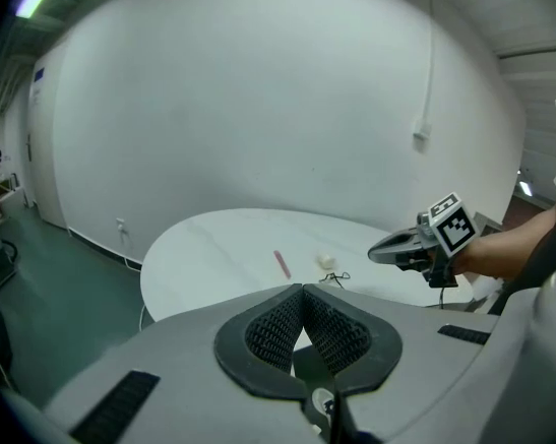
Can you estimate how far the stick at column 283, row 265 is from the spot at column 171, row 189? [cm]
75.7 cm
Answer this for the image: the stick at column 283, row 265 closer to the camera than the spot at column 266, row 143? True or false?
true
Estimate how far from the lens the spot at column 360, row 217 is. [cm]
77.5 cm
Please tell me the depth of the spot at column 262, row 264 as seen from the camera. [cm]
40.1 cm
